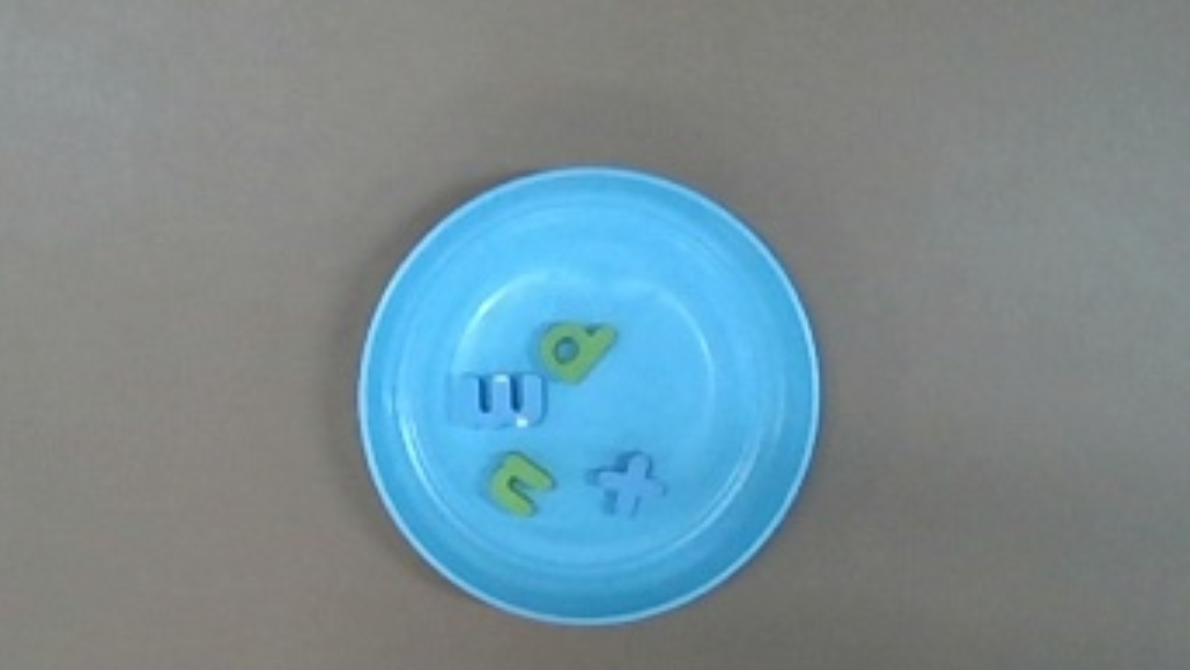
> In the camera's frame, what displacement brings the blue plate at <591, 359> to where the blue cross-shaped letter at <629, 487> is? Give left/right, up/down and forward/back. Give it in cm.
right by 1.8 centimeters, then down by 5.8 centimeters, then forward by 0.6 centimeters
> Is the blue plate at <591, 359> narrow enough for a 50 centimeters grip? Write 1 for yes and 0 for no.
1
